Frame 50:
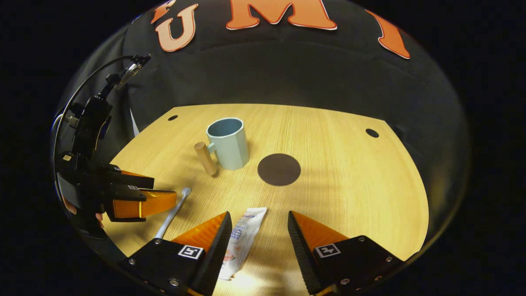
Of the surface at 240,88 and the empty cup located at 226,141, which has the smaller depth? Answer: The empty cup located at 226,141
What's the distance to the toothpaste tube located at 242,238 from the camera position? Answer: ~6.8 in
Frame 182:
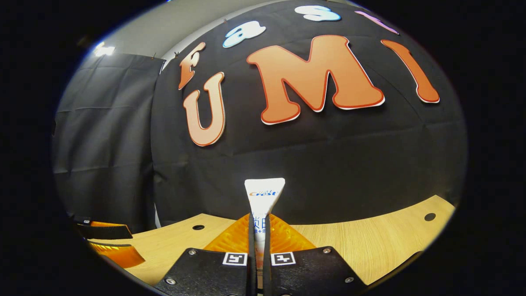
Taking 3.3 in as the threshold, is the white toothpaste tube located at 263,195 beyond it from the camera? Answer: Yes
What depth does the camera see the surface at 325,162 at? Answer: ~13.9 in
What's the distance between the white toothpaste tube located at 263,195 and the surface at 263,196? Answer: ~0.1 in
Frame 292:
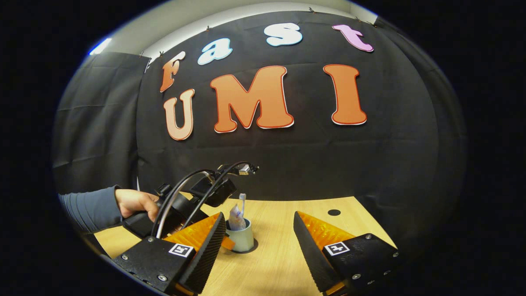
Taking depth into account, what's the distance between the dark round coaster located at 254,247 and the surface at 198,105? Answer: ~29.3 in
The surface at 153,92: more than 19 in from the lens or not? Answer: Yes
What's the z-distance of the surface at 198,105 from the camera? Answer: ~25.6 in
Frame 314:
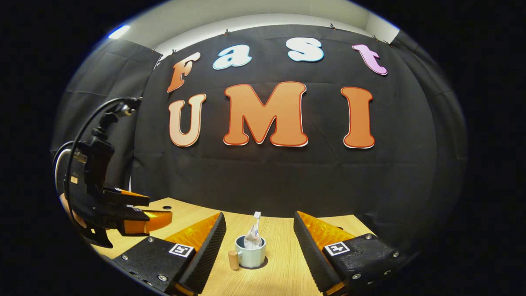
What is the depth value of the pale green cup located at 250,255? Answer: ~9.4 in
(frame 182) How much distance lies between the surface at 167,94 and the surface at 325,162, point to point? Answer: ~37.0 in
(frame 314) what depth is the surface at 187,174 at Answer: ~27.0 in
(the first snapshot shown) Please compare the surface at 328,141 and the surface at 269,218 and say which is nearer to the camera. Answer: The surface at 269,218
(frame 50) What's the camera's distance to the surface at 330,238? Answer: ~3.0 in
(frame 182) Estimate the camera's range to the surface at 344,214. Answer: ~13.2 in
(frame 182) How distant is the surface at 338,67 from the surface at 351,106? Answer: ~5.3 in
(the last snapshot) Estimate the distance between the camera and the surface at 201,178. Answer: ~26.2 in
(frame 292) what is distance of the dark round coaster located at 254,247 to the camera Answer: ~12.2 in
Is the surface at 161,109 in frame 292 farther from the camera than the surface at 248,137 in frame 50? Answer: Yes
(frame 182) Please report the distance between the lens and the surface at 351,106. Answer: ~11.6 in
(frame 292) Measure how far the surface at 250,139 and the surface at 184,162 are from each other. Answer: ~17.9 in
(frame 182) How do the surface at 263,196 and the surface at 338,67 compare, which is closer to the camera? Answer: The surface at 263,196
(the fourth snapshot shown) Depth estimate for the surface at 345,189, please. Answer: ~20.4 in
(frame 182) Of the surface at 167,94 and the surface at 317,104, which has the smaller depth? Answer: The surface at 317,104
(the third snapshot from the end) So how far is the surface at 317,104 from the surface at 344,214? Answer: ~15.0 in
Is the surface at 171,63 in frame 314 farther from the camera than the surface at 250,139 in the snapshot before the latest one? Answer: Yes
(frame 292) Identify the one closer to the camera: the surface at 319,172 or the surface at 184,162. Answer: The surface at 319,172
